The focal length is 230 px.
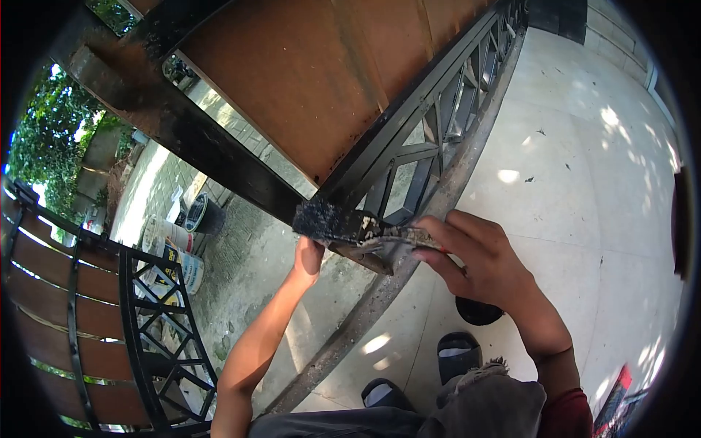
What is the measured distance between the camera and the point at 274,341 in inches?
12.81

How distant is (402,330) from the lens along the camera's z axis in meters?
0.548

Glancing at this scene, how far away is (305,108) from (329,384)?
2.279 ft

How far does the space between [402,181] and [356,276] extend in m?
0.354

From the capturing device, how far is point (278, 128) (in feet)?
0.646

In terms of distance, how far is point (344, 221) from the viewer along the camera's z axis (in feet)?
0.719

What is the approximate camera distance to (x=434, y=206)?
0.690 metres

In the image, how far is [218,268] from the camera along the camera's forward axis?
3.760 ft

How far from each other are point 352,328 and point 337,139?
0.589 m

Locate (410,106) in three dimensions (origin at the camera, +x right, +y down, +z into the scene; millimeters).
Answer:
(98, -181, 300)

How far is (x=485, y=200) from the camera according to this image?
0.566 meters

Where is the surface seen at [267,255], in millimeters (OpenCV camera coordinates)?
(-359, 141, 964)

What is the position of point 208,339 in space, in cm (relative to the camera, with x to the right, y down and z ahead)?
(-77.1, 64.2, 96.1)

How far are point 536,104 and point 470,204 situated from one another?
0.633 m

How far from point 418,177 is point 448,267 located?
0.377 metres

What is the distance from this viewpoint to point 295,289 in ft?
1.142

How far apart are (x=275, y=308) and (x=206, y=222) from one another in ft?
3.763

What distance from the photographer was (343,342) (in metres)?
0.653
